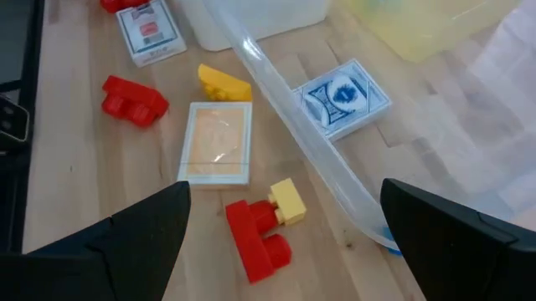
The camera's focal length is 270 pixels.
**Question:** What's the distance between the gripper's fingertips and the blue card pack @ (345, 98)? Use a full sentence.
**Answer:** The blue card pack @ (345, 98) lies roughly 19.9 centimeters from the fingertips.

